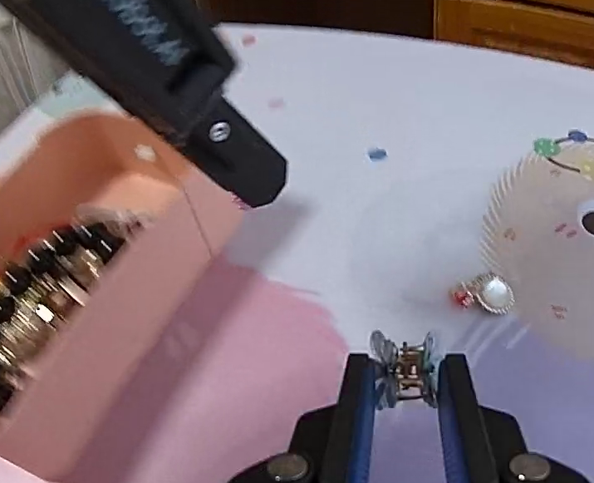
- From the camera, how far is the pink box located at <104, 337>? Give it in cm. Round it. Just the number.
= 20
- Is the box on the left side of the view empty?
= No, it has beaded jewellery in it.
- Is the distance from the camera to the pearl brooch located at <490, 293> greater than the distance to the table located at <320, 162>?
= nope
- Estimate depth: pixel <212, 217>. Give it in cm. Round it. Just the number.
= 24
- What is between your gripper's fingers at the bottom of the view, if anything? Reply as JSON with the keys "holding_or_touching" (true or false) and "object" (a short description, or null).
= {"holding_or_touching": true, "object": "small claw-like hair clip with clear, wing-shaped sides and a metallic middle"}
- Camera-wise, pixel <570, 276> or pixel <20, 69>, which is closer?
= pixel <570, 276>
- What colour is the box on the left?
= The box is pink.
